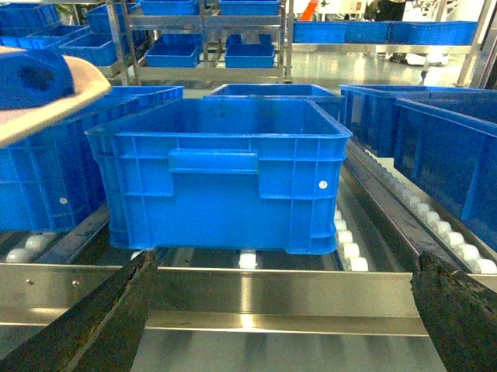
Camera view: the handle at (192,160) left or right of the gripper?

Left

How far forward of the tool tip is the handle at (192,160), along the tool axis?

250 millimeters

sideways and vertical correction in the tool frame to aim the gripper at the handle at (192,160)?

84 millimeters left, then 77 millimeters down

